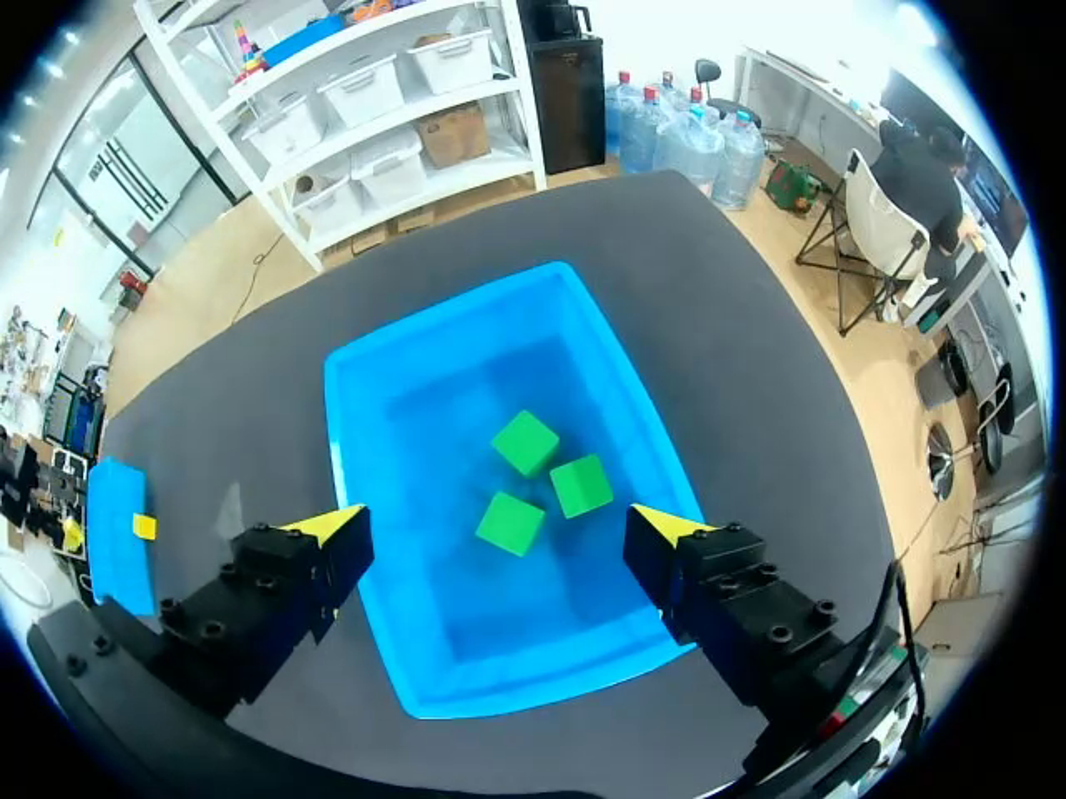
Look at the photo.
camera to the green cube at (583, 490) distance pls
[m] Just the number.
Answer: 0.187
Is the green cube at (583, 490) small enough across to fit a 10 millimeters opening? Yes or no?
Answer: No
